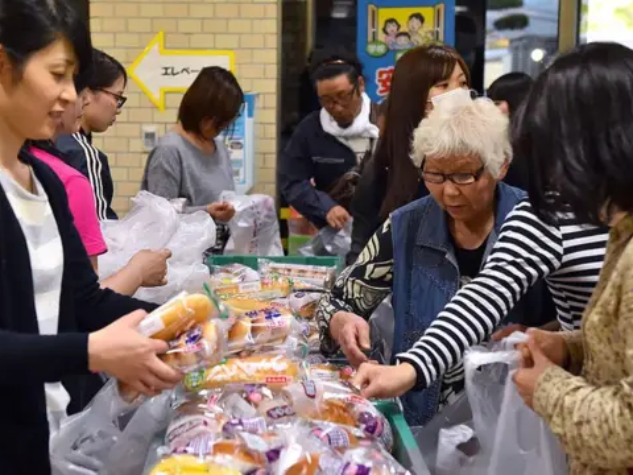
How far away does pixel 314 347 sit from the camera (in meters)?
2.46

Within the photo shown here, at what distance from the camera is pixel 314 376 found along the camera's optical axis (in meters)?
1.95

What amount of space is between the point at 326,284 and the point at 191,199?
1376 millimetres

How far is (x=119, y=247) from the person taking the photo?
303 centimetres

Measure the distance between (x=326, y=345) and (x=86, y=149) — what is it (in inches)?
52.0

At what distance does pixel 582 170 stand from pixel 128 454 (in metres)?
1.02

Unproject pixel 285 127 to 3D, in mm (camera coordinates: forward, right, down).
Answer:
(6525, -230, -816)

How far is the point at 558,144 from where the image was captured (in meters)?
1.27

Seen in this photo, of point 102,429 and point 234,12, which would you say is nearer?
point 102,429

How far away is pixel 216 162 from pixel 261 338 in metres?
2.81

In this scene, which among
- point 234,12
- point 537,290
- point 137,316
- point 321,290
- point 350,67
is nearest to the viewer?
point 137,316

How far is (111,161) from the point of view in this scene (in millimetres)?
6026

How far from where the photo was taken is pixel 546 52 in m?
7.02

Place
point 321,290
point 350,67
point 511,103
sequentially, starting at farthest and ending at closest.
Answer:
point 350,67 → point 511,103 → point 321,290

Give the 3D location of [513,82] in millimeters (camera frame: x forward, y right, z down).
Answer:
(3874, 869, -683)

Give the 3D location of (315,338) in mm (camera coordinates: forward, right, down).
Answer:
(2512, -2, 288)

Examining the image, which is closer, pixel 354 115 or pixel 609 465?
pixel 609 465

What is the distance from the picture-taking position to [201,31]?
5857 mm

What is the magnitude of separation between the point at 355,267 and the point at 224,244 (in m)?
2.07

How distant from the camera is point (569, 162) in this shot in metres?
1.26

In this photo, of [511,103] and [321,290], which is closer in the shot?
[321,290]

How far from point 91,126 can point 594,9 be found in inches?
185

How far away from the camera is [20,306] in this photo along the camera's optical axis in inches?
57.5
